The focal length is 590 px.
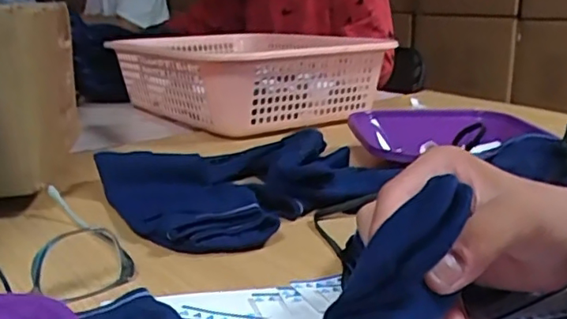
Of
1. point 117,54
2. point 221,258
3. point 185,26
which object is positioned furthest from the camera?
point 185,26

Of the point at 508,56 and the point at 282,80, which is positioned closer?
the point at 282,80

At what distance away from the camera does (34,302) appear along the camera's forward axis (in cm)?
25.2

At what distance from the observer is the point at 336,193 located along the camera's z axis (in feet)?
1.527

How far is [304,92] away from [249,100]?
0.067 meters

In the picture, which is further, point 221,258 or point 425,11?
point 425,11

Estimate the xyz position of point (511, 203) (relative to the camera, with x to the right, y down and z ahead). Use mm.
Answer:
(106, 20, 272)

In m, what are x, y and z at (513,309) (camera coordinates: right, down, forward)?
(0.130, 0.085, 0.331)

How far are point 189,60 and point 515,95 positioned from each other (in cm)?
192.7

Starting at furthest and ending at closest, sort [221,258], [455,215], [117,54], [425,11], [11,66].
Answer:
1. [425,11]
2. [117,54]
3. [11,66]
4. [221,258]
5. [455,215]

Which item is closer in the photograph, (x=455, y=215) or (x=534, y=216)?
(x=455, y=215)

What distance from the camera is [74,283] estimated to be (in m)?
0.355

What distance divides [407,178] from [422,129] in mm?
355

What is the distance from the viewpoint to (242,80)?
0.655 metres

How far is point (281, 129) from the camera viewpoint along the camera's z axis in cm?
70.3

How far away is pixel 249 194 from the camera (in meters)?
0.427

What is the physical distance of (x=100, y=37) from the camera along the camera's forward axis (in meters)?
0.840

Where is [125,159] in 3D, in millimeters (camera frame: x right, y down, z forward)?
(-141, 0, 520)

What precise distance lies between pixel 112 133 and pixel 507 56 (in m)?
1.988

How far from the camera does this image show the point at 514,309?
331mm

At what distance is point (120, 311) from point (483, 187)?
19.2cm

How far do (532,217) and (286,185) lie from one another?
0.710 ft

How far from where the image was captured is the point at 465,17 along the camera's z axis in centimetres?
230.7
